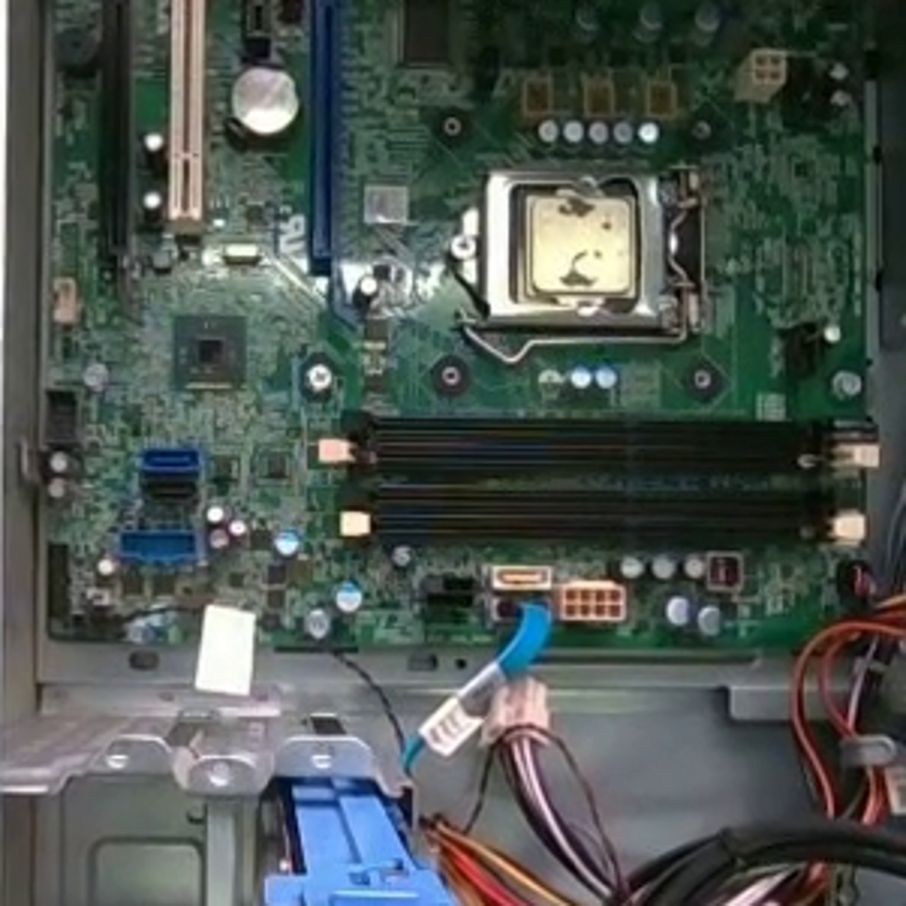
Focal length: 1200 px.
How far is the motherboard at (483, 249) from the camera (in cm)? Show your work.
True size ~ 24.7 cm
Edges: (52, 249), (865, 249)
Apparent size = 865 - 52 = 813 px
Depth = focal length * true size / apparent size = 1200 * 24.7 / 813 = 36.5 cm
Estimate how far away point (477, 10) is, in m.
0.36
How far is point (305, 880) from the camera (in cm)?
16.1
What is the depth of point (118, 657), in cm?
35.8
